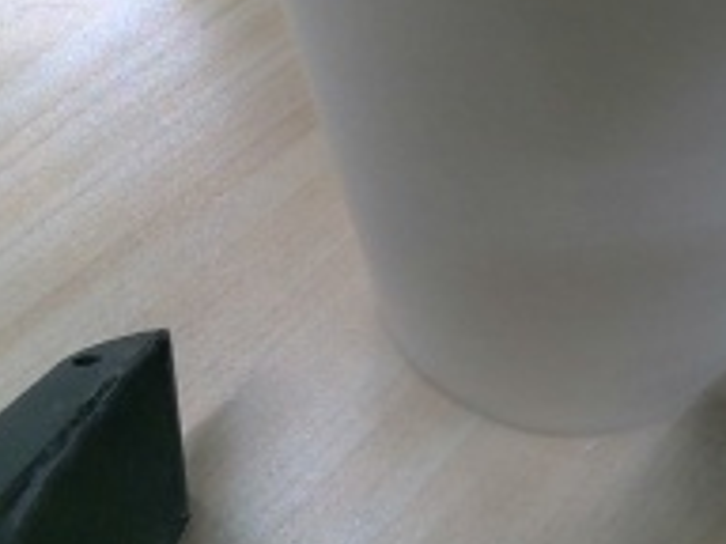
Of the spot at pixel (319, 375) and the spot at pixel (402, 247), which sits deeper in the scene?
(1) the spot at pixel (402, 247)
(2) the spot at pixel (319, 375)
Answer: 2
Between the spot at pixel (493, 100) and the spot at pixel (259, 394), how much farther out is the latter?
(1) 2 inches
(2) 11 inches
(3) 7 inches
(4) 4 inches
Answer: 1
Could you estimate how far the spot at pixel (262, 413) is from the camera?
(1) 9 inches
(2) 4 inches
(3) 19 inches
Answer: 2
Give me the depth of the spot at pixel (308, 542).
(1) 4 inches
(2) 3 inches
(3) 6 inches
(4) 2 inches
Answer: 1
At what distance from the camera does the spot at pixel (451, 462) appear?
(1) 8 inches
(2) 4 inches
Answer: 2
